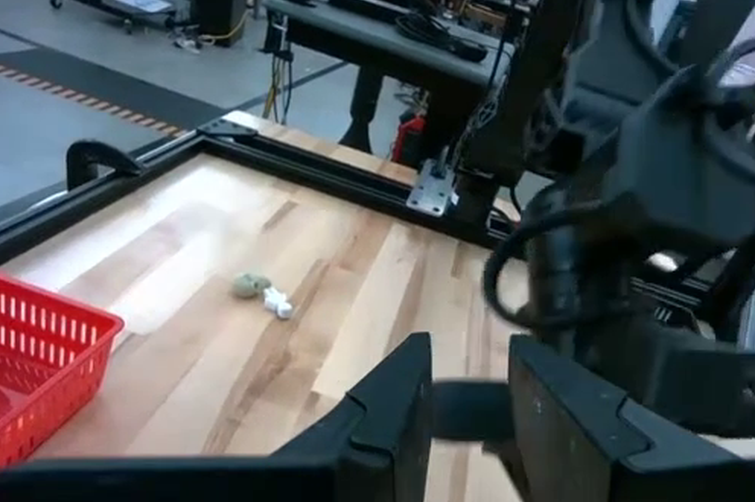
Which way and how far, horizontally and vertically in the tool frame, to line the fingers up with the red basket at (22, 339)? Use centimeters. 28.0 cm to the left, 9.9 cm down
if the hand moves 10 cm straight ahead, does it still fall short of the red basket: yep
